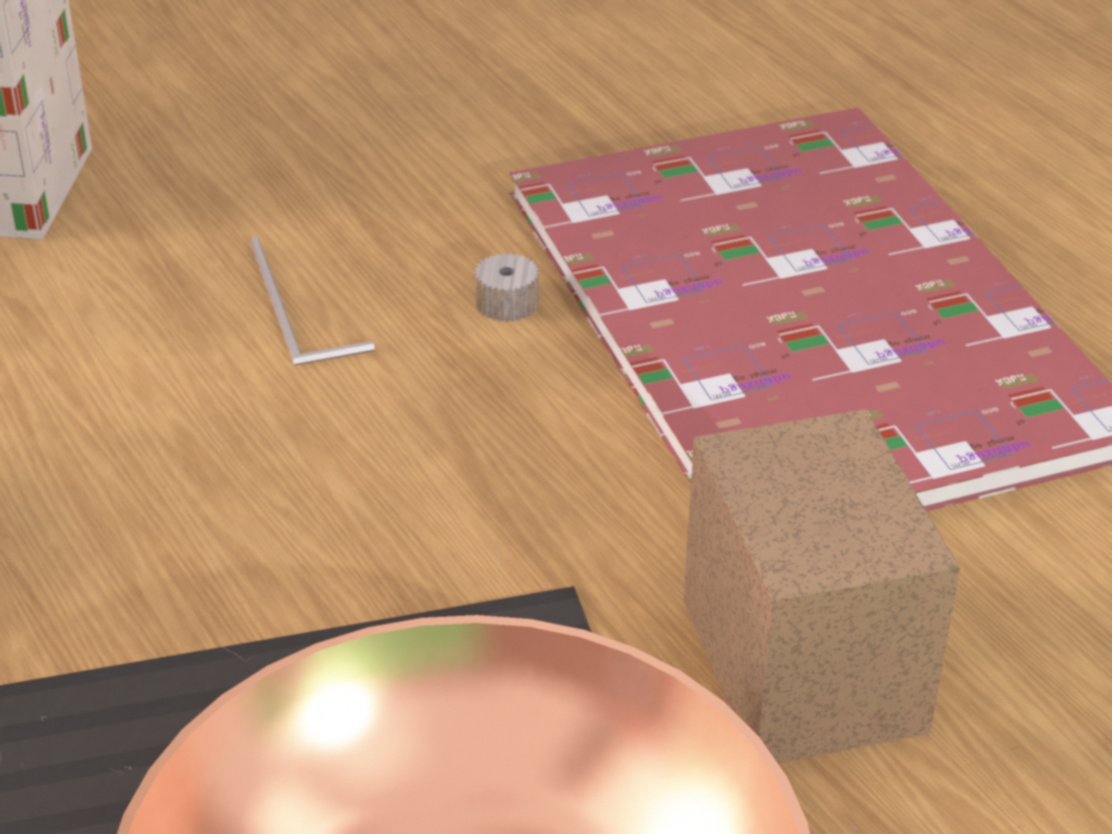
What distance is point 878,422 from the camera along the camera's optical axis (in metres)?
0.730

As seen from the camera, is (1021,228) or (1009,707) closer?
(1009,707)

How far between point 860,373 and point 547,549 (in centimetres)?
14.2

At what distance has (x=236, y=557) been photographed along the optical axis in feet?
2.262

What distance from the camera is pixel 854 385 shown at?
746 mm

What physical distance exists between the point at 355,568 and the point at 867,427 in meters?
0.178

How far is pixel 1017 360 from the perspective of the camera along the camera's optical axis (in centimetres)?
75.8

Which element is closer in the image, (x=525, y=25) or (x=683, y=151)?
(x=683, y=151)

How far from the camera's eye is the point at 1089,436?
72.5 cm

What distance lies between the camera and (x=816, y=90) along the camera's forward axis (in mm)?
931

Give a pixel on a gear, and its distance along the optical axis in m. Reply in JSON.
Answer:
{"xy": [507, 287], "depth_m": 0.785}

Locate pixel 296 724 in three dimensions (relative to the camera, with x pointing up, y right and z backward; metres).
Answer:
(-0.088, -0.075, -0.589)

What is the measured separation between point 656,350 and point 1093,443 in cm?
16.0

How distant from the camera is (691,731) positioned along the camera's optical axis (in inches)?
22.87

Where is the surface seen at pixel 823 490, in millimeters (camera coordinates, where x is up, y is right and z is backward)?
(-22, 79, -609)

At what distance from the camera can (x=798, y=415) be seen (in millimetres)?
733

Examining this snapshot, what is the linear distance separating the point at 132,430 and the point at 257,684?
187mm
